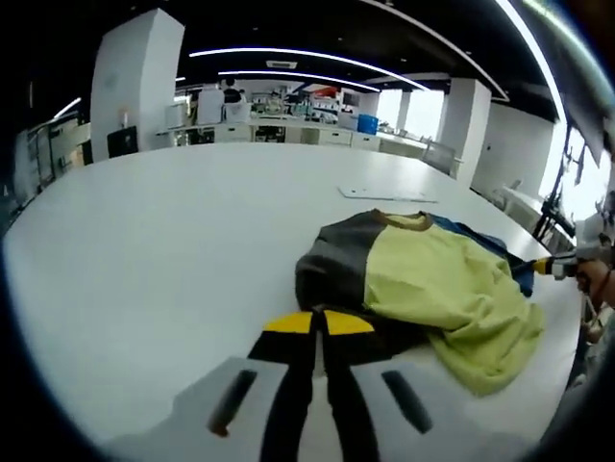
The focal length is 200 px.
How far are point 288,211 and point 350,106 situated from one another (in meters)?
5.315

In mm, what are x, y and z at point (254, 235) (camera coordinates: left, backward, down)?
(85, -270, 10)

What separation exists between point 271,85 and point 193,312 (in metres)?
6.604

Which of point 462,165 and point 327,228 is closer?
point 327,228

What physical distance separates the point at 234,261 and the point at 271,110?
220.69 inches

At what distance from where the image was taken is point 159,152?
0.682 metres

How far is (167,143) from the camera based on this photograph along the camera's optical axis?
6.325ft

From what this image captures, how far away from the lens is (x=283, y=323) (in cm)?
9.8

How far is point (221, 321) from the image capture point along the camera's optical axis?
0.152 m

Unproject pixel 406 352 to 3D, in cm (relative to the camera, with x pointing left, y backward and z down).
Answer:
(-8.2, -14.5, 11.2)

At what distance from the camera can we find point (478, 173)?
3539 millimetres

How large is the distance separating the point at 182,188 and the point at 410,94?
640.8 centimetres

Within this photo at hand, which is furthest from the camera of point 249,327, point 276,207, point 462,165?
point 462,165

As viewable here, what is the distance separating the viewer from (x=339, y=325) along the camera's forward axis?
95 mm

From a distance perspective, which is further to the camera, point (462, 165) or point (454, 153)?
point (462, 165)

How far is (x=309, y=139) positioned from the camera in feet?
8.258

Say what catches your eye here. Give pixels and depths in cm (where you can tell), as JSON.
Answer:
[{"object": "white worktop", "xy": [154, 241], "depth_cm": 22.0}, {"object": "garment", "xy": [423, 288]}]

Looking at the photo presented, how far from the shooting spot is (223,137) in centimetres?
190.0
